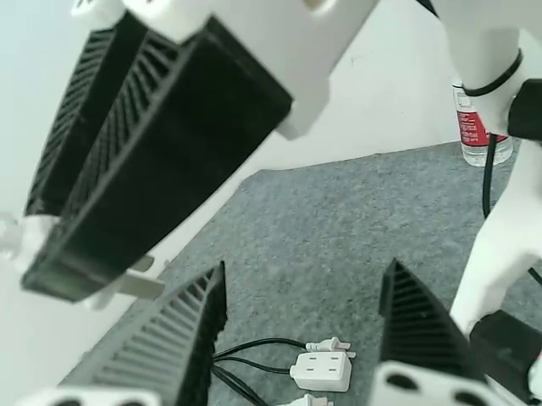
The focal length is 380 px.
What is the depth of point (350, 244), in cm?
51.2
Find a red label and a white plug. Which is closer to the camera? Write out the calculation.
Red label: pixel (475, 135), depth ≈ 49.9 cm
White plug: pixel (317, 371), depth ≈ 35.0 cm
Depths: 35.0 < 49.9
Closer to the camera: white plug
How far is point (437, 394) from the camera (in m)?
0.069
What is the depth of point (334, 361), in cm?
34.8
